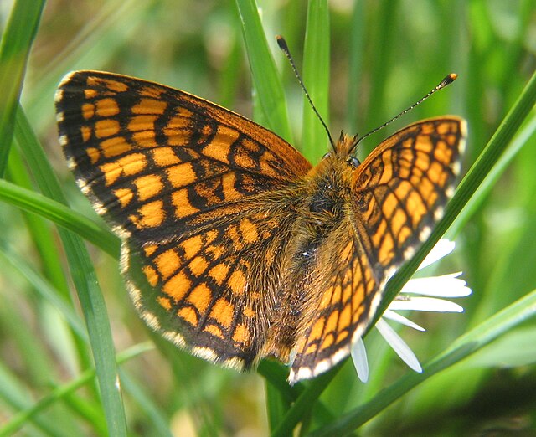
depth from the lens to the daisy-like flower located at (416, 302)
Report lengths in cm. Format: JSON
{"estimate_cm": 8}
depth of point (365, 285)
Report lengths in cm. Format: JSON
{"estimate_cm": 7}
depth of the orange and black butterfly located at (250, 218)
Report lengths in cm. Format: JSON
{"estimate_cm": 9}
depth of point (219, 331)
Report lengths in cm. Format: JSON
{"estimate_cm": 8}
